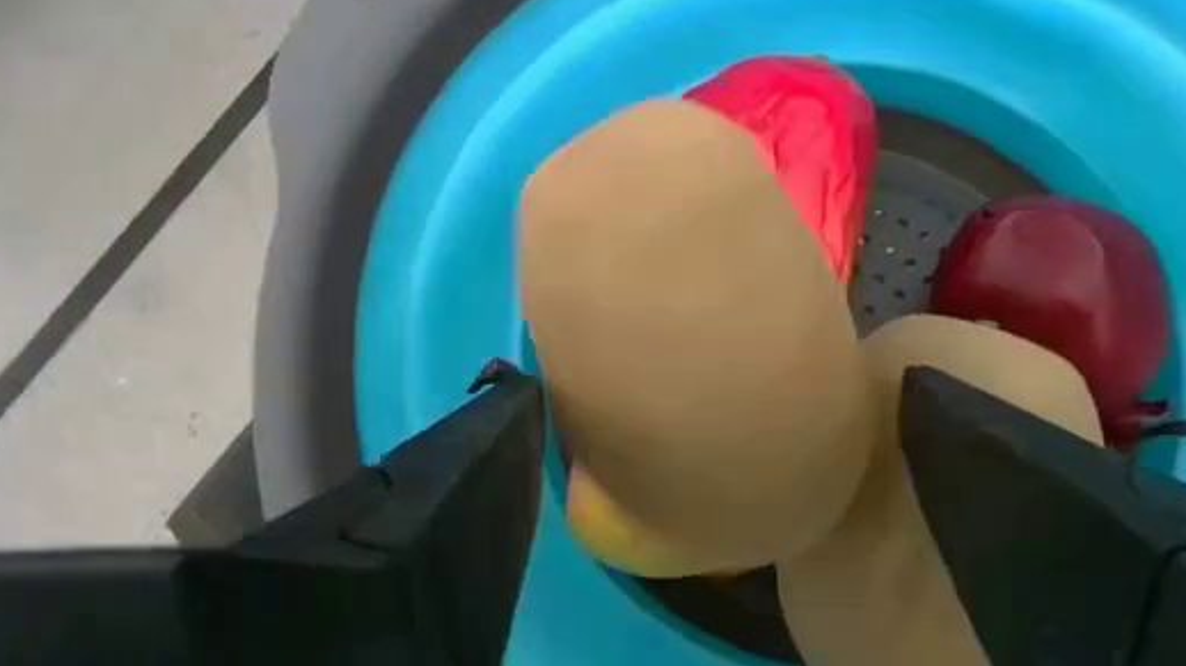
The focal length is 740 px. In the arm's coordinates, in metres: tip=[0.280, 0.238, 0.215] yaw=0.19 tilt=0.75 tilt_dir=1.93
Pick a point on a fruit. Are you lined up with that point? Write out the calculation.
Fruit: pixel (1049, 271)
Going straight down, the gripper lands at: (719, 393)
Error right in the image ≈ 0.063 m
Error up in the image ≈ 0.030 m
Image right, in the arm's axes = (cos(yaw), sin(yaw)) = (cos(0.19), sin(0.19)) = (0.982, 0.189)
Image up, in the arm's axes = (-sin(yaw), cos(yaw)) = (-0.189, 0.982)
Move = error right × image right + error up × image up = 0.063 × (0.982, 0.189) + 0.030 × (-0.189, 0.982) = (0.056, 0.041) m
Goal = tip + move = (0.280, 0.238) + (0.056, 0.041) = (0.336, 0.279) m
Distance to move = √(0.056² + 0.041²) = 0.069 m
Lined up (within 0.02 m)? 0.069 ≥ 0.02, so no
